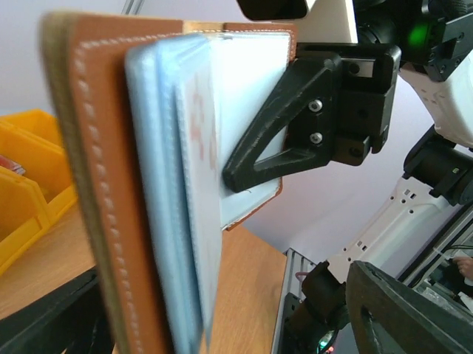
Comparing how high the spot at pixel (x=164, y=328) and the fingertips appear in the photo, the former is lower.
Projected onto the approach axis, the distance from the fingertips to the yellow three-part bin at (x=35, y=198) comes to 0.26 metres.
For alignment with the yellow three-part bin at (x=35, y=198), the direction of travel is left.
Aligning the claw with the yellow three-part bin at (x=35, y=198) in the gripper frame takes 0.27 metres to the left and 0.12 metres down.
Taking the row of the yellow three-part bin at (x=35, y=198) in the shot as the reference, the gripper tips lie below it.
